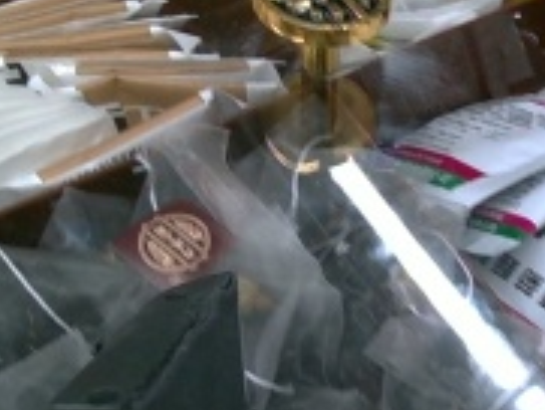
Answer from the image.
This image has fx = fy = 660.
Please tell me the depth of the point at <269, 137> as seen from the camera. 17.3 cm
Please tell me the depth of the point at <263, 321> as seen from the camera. 14.2 cm
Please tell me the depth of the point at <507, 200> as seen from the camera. 17.0 cm
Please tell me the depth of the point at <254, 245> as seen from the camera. 15.1 cm
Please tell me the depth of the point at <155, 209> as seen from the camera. 16.0 cm
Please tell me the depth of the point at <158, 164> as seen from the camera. 16.9 cm
